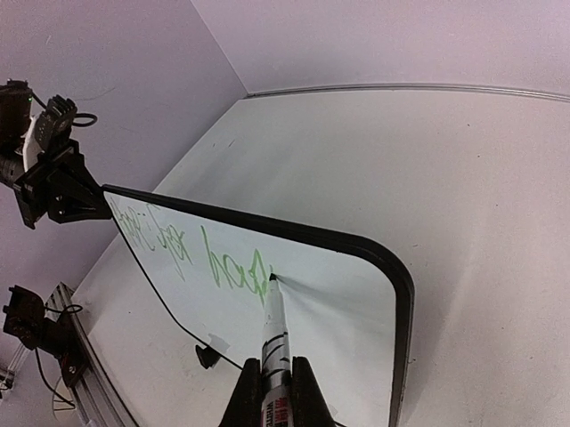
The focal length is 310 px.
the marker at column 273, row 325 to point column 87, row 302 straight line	24 inches
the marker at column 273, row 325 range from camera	4 inches
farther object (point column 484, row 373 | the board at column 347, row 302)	Point column 484, row 373
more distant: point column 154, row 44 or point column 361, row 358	Point column 154, row 44
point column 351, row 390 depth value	6 inches
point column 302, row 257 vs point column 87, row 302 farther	Point column 87, row 302
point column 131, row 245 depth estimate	12 inches
